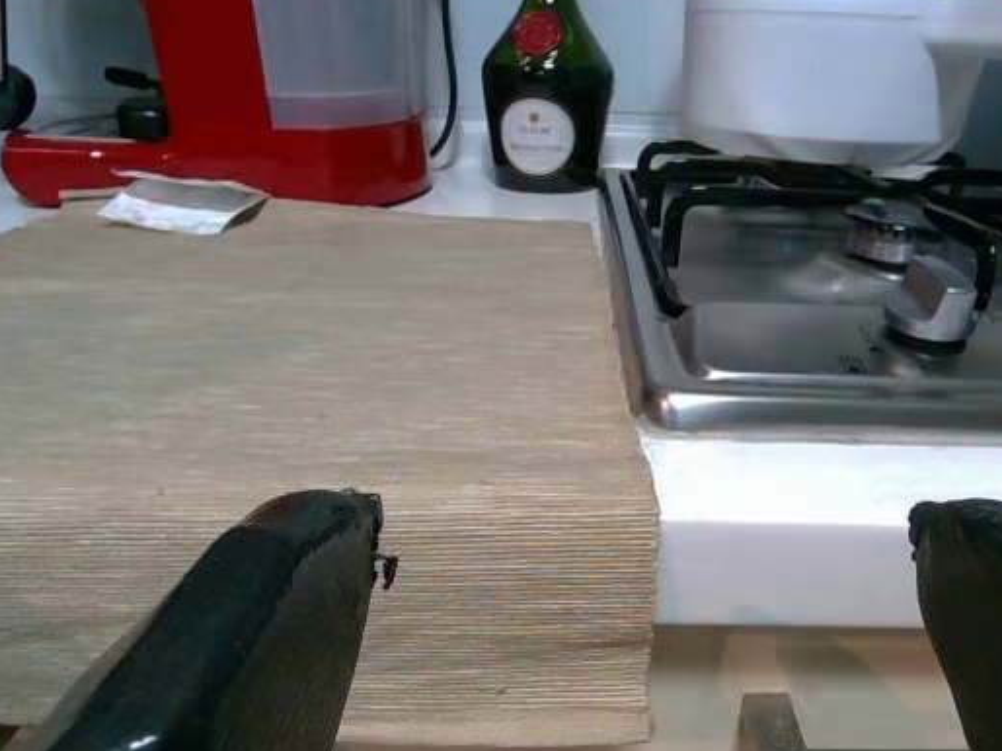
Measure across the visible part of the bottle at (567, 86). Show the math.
Real size ≈ 9.7 cm
Edge pixels: (484, 86), (613, 86)
Apparent size = 613 - 484 = 129 px
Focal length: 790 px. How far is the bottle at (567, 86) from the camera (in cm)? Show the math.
Distance from the camera = focal length * real size / apparent size = 790 * 9.7 / 129 = 59.4 cm
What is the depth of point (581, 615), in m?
0.206
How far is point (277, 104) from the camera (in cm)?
48.0
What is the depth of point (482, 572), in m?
0.202
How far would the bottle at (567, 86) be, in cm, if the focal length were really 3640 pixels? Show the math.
Distance from the camera = focal length * real size / apparent size = 3640 * 9.7 / 129 = 273.7 cm
